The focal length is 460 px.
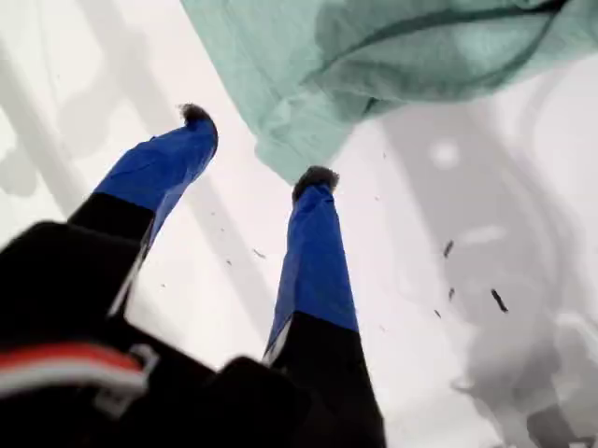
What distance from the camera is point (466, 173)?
0.253 metres

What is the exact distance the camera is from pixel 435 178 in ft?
0.865

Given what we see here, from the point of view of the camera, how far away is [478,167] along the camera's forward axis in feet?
0.816

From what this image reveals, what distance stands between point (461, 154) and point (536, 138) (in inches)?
1.45

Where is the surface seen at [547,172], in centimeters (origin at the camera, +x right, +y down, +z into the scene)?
(12.5, -2.6, 23.1)

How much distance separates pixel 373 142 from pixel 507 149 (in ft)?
0.242

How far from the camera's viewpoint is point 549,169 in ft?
0.755

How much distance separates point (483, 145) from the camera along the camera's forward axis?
24.4cm

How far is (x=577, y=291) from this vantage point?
9.76 inches

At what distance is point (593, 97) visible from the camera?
0.213 m

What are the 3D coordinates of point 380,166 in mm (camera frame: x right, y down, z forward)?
(51, -35, 278)

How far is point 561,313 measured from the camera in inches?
10.19

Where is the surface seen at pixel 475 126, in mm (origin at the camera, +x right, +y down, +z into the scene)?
(94, -52, 244)

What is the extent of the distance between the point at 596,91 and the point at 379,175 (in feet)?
0.376

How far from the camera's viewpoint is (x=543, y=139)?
0.750 ft

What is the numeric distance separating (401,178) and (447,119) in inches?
1.69
